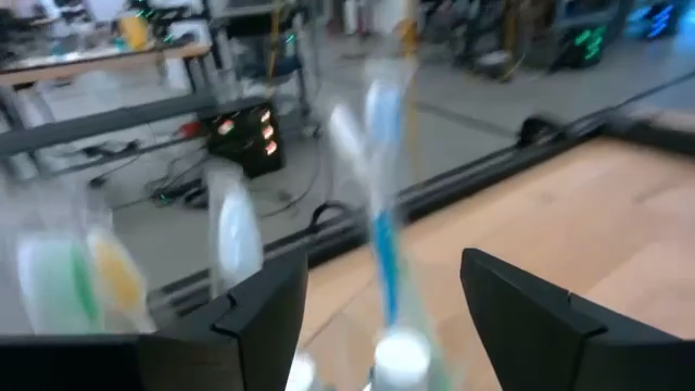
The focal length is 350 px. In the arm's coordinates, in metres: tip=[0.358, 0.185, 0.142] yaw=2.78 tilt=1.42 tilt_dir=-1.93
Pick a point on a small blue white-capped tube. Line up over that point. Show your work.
Small blue white-capped tube: at (402, 353)
Where the gripper would land: (382, 365)
Offset right in the image ≈ 0.008 m
Offset up in the image ≈ 0.004 m
Image right, in the arm's axes = (cos(yaw), sin(yaw)) = (cos(2.78), sin(2.78)) = (-0.935, 0.354)
Image up, in the arm's axes = (-sin(yaw), cos(yaw)) = (-0.354, -0.935)
Move = offset right × image right + offset up × image up = 0.008 × (-0.935, 0.354) + 0.004 × (-0.354, -0.935) = (-0.009, -0.001) m
Target = tip + move = (0.358, 0.185) + (-0.009, -0.001) = (0.349, 0.184) m
Distance to move = √((-0.009)² + (-0.001)²) = 0.009 m
Lined up already (within 0.02 m)? 0.009 < 0.02, so yes
